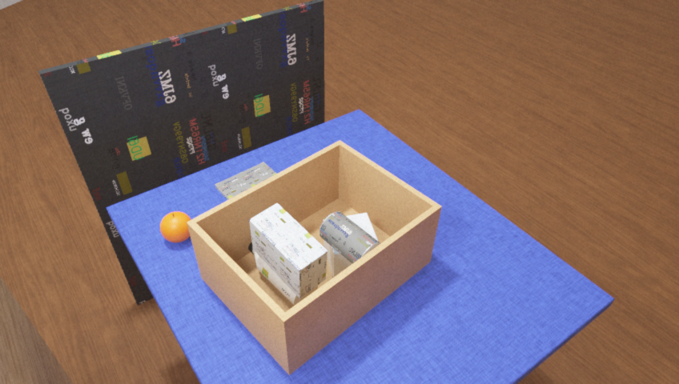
The z-distance from the camera to the box @ (x=288, y=250) is 0.93 m.
The z-distance from the camera to the spot at pixel (x=262, y=286) is 1.07 m.
The z-distance from the camera to the spot at pixel (x=147, y=154) is 1.47 m.
The z-distance from the camera to the can @ (x=347, y=237) is 0.98 m.
